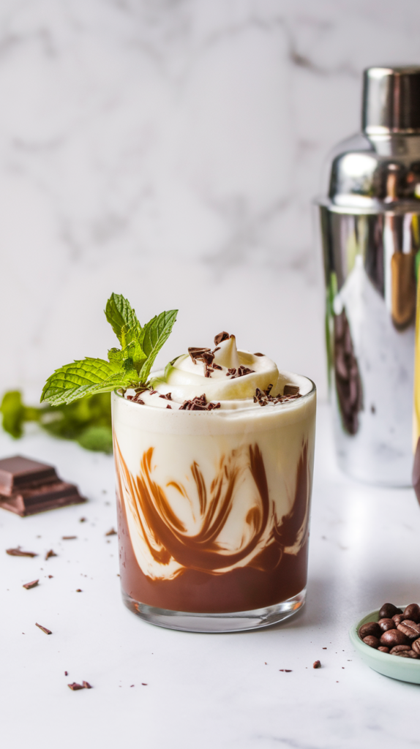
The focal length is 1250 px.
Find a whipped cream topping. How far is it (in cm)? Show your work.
Pixel: (215, 377)
Opposite edges: (126, 391), (303, 379)
Apparent size = √((303 − 126)² + (391 − 379)²) = 177 px
Physical size ≈ 7.1 cm
Distance from the camera = focal length × physical size ÷ apparent size = 1250 × 7.1 ÷ 177 = 50.1 cm
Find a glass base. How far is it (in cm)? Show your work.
Pixel: (217, 618)
Opposite edges: (130, 611), (301, 607)
Apparent size = √((301 − 130)² + (611 − 607)²) = 171 px
Physical size ≈ 6.9 cm
Distance from the camera = focal length × physical size ÷ apparent size = 1250 × 6.9 ÷ 171 = 50.4 cm
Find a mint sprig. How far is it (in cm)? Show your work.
Pixel: (119, 360)
Opposite edges: (52, 404), (175, 310)
Apparent size = √((175 − 52)² + (404 − 310)²) = 155 px
Physical size ≈ 6.6 cm
Distance from the camera = focal length × physical size ÷ apparent size = 1250 × 6.6 ÷ 155 = 53.2 cm
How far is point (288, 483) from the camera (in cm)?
49.8
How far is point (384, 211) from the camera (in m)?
0.666
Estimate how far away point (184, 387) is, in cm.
49.9
